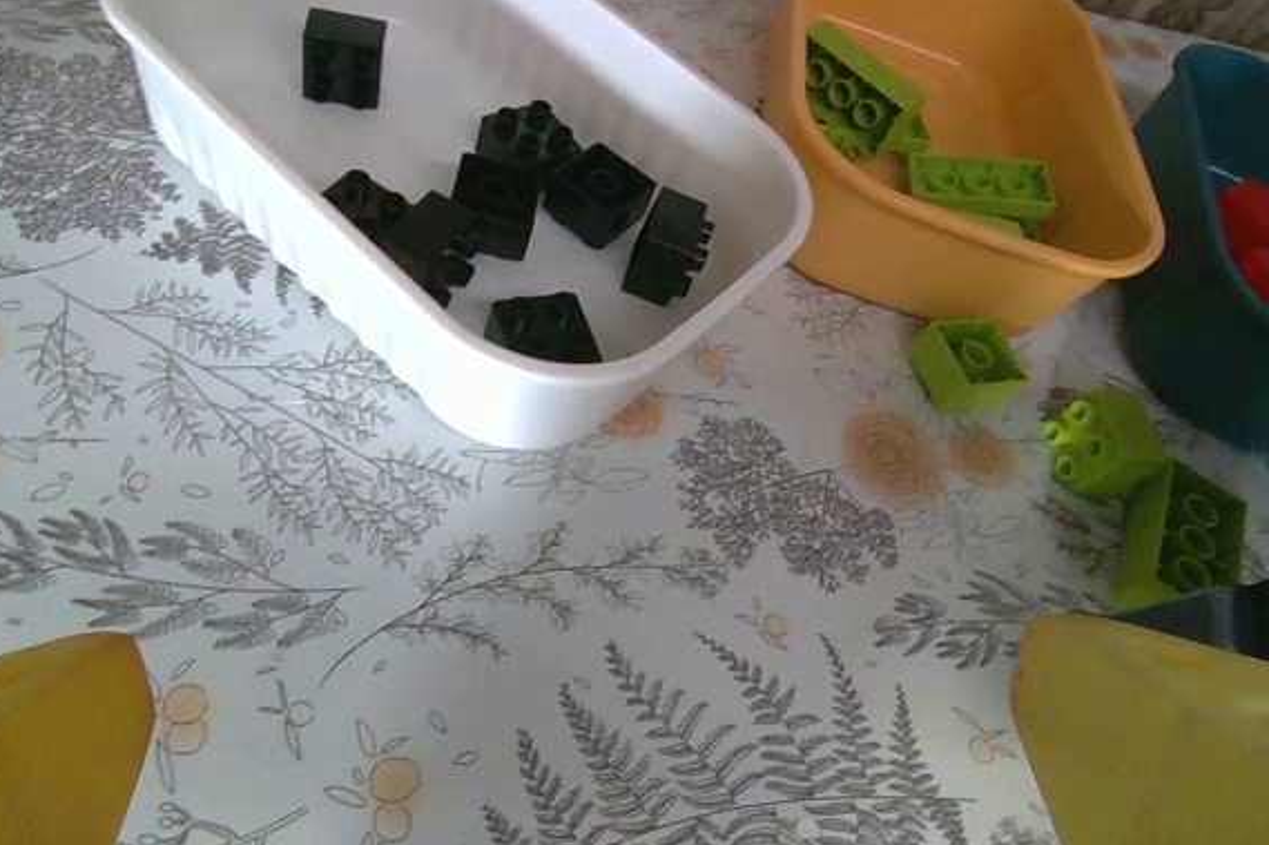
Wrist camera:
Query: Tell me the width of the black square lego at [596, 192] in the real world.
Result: 3.7 cm
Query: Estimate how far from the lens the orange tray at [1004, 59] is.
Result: 48.8 cm
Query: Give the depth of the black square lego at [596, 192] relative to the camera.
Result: 34.3 cm
